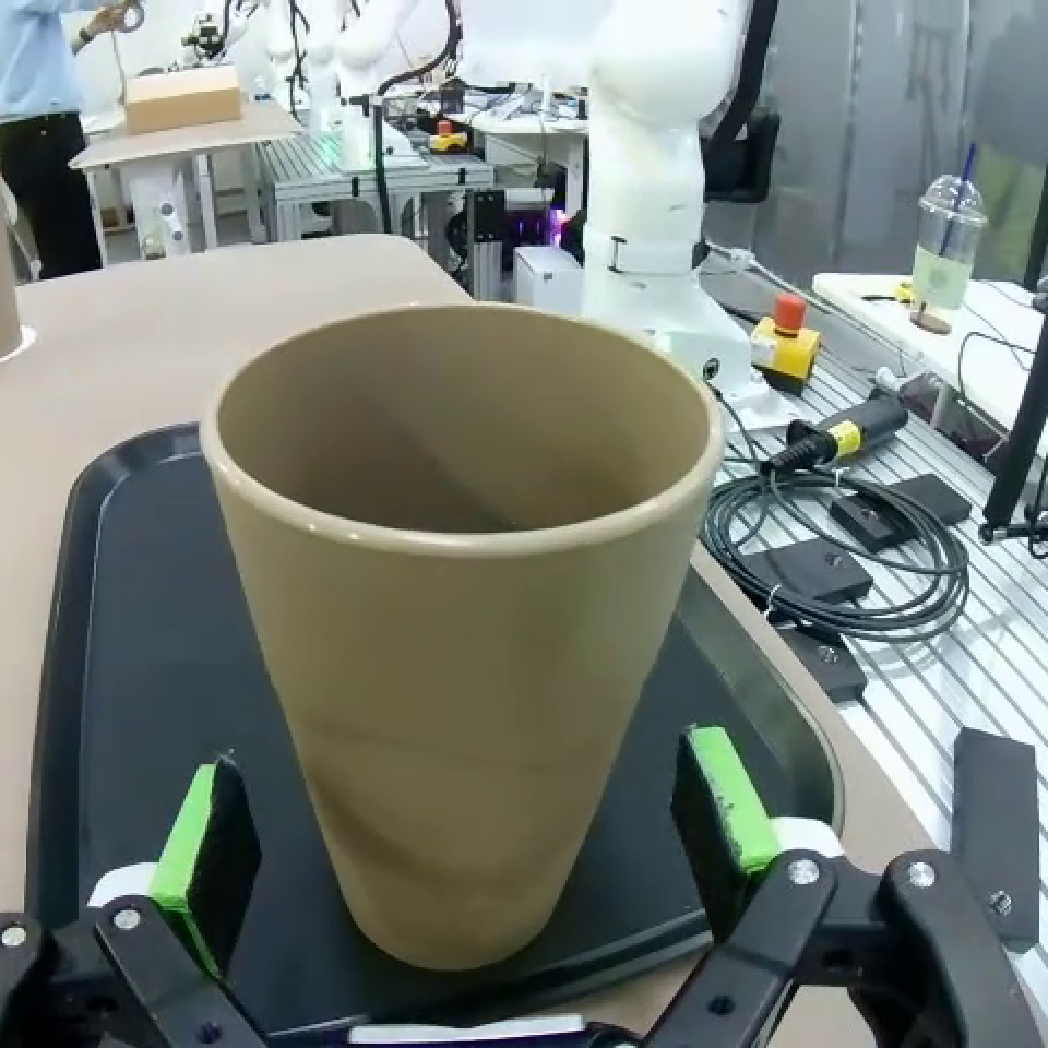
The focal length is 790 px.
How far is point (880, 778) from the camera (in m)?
0.239
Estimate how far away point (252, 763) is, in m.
0.260
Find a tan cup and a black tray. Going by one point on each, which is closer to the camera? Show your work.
Tan cup: pixel (461, 490), depth ≈ 18.2 cm
Black tray: pixel (156, 686), depth ≈ 28.9 cm
Compare the depths: 18.2 < 28.9
Closer to the camera: tan cup
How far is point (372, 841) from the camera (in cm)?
15.4
